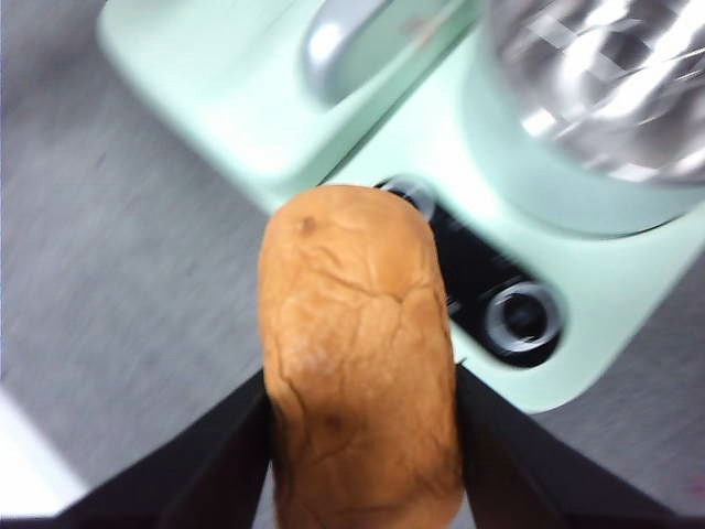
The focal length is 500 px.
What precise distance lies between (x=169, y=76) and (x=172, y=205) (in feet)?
0.347

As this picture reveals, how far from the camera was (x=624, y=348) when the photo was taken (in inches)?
12.41

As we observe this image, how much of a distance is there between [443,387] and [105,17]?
308 mm

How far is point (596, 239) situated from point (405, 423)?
0.219 meters

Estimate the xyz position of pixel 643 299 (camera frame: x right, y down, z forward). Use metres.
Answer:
(0.151, 0.019, 0.267)

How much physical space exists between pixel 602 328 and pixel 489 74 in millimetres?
147

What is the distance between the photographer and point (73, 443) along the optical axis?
0.328 meters

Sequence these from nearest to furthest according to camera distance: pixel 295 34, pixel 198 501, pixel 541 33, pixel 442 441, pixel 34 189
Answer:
pixel 198 501 → pixel 442 441 → pixel 541 33 → pixel 295 34 → pixel 34 189

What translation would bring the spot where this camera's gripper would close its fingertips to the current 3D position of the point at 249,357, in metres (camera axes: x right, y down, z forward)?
(-0.076, 0.034, 0.208)

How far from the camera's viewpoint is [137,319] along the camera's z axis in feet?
1.129

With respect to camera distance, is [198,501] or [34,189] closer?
[198,501]

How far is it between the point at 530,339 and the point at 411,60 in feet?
0.546

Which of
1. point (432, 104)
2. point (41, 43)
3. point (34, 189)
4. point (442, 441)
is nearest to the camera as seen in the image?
point (442, 441)

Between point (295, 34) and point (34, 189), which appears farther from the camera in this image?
point (34, 189)

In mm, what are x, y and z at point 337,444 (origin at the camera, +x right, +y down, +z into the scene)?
(-5, 35, 96)

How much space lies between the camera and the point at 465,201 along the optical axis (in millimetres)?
286

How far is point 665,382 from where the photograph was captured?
309mm

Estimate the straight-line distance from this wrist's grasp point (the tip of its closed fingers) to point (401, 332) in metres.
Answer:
0.026

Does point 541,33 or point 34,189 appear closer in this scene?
point 541,33

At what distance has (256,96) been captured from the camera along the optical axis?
273 millimetres

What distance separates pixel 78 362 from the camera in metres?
0.340

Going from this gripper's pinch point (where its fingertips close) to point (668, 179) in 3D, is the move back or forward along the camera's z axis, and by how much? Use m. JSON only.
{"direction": "forward", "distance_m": 0.074}

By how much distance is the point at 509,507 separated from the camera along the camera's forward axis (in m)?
0.083

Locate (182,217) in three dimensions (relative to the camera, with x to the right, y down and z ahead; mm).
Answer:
(-129, -33, 358)

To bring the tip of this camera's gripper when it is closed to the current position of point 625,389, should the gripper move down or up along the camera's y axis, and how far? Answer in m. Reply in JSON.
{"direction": "down", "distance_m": 0.049}

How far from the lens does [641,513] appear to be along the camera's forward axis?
66 millimetres

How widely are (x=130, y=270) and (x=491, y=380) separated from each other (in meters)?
0.255
